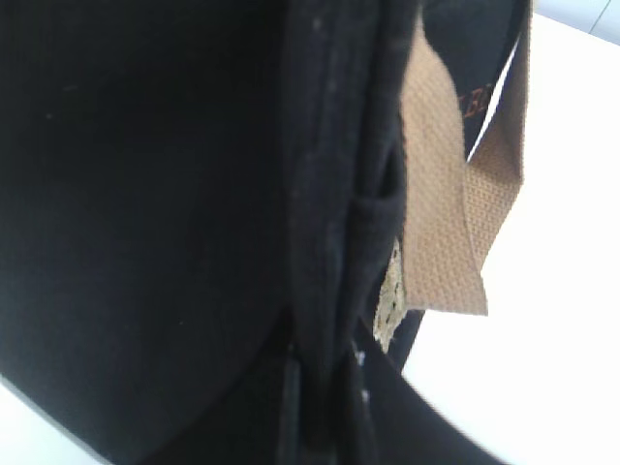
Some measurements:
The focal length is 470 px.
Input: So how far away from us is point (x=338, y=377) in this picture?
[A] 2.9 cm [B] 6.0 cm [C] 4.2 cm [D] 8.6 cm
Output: [D] 8.6 cm
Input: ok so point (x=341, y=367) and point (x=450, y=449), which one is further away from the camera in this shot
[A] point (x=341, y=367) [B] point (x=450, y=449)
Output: [A] point (x=341, y=367)
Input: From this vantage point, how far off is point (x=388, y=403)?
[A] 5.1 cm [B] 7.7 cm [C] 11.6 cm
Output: [B] 7.7 cm
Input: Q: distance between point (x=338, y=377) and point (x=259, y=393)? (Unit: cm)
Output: 1.5 cm.
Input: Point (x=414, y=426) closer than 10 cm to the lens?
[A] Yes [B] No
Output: [A] Yes
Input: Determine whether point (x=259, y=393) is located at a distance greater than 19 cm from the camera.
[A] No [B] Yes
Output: [A] No
